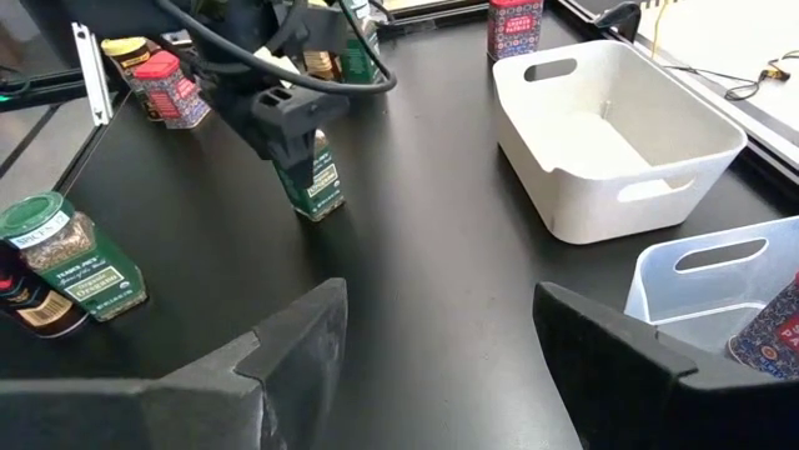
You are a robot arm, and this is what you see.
Is the claim 'the green-lidded jar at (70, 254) is not on the right side of the photo' correct?
A: yes
B: no
A
Is nudging the green-lidded jar to the left in the camera frame the way to close the gap between it and the gripper?
A: yes
B: no
B
